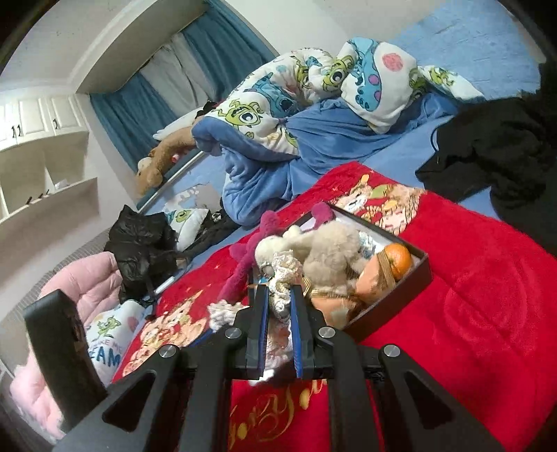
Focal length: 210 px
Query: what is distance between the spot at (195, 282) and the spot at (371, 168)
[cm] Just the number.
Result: 66.9
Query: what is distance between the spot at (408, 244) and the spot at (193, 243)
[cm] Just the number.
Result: 113.6
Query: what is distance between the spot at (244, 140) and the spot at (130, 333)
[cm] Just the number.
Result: 88.8
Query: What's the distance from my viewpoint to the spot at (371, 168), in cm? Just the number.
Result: 54.3
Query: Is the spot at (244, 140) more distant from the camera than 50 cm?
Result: yes
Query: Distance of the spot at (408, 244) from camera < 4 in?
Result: no
